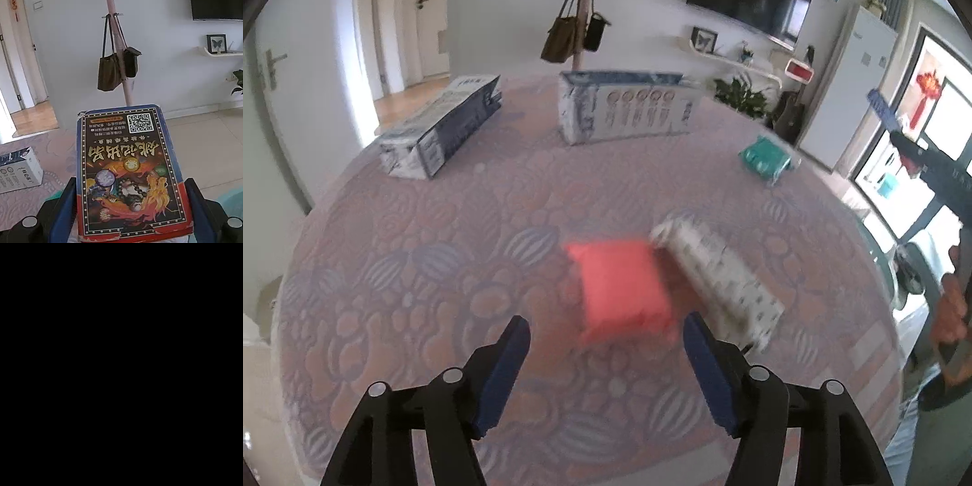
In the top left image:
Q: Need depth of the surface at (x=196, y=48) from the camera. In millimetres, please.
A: approximately 1598 mm
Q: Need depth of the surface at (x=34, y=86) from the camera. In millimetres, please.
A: approximately 3205 mm
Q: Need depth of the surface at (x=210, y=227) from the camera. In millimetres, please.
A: approximately 70 mm
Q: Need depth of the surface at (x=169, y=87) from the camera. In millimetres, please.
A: approximately 1760 mm
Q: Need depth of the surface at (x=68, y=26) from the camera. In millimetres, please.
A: approximately 1508 mm
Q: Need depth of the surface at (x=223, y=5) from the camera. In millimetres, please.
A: approximately 1365 mm
